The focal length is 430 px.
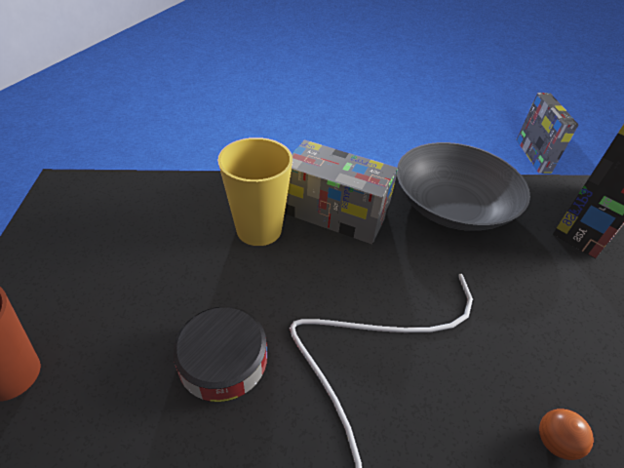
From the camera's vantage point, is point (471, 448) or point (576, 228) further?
point (576, 228)

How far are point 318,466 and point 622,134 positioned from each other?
0.454 meters

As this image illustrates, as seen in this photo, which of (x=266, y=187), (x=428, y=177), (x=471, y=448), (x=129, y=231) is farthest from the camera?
(x=428, y=177)

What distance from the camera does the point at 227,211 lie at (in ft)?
1.875

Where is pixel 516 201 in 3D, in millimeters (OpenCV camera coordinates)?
(271, -43, 572)

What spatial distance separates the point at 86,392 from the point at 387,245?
361mm

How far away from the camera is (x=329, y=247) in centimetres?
53.5

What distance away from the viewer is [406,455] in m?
0.369

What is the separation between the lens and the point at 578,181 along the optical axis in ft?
2.157

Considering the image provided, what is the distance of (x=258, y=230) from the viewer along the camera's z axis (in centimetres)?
50.7

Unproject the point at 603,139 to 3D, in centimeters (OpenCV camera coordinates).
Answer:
(161.8, -52.3, 239.4)

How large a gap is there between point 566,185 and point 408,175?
251 mm

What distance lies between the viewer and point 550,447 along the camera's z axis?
36.2cm

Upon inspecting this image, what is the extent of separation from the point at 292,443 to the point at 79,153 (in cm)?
209.2

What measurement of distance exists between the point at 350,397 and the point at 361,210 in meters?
0.213

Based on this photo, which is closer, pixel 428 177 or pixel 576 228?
pixel 576 228

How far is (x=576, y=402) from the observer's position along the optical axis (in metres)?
0.411

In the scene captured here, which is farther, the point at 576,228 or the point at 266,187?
the point at 576,228

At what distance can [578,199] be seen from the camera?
1.722ft

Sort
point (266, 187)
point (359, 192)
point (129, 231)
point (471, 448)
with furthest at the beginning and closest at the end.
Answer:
point (129, 231)
point (359, 192)
point (266, 187)
point (471, 448)

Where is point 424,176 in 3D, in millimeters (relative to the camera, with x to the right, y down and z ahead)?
(164, -83, 628)

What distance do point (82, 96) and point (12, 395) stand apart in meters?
2.476

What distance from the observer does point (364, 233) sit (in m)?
0.535
